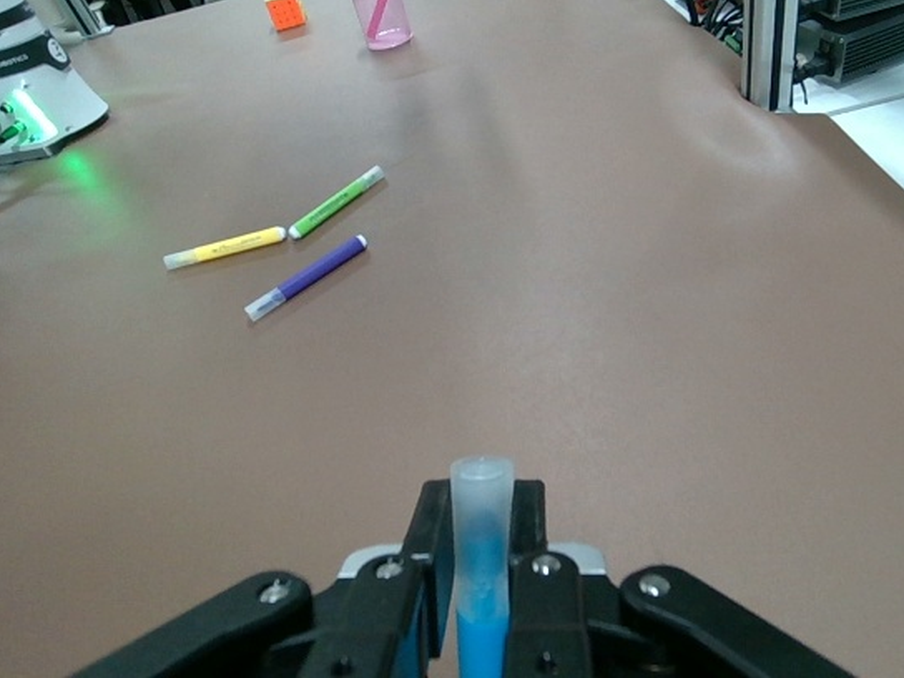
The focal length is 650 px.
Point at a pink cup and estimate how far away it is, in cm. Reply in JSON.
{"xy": [379, 10], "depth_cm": 105.4}
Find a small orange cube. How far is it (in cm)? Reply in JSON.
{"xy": [286, 7], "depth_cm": 127.7}
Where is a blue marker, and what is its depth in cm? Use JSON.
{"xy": [481, 554], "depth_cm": 14.6}
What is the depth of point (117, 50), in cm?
142.2
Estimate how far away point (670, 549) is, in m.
0.37
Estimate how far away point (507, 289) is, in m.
0.56
